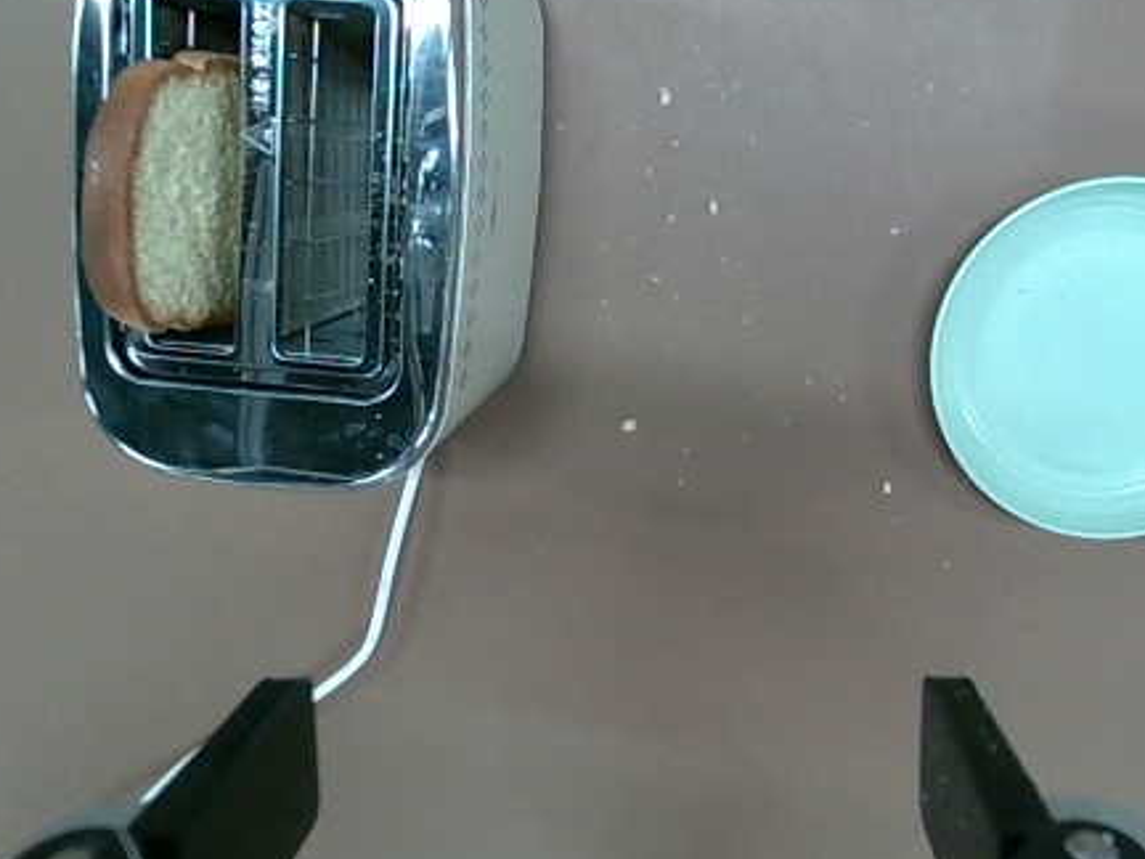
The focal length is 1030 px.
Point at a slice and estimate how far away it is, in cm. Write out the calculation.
Location: (163, 152)
Edge pixels: (155, 330), (168, 63)
Size in the image = √((168 − 155)² + (330 − 63)²) = 267 px
Physical size ≈ 9.7 cm
Depth = focal length × physical size ÷ size in the image = 1030 × 9.7 ÷ 267 = 37.4 cm
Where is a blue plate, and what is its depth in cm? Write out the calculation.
Location: (1117, 340)
Edge pixels: (1115, 178), (1115, 536)
Size in the image = 536 − 178 = 358 px
Physical size ≈ 19.8 cm
Depth = focal length × physical size ÷ size in the image = 1030 × 19.8 ÷ 358 = 57.0 cm
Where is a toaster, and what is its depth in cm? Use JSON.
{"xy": [380, 27], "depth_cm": 38.0}
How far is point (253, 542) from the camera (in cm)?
60.4
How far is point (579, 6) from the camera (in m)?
0.553
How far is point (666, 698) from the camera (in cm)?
60.7
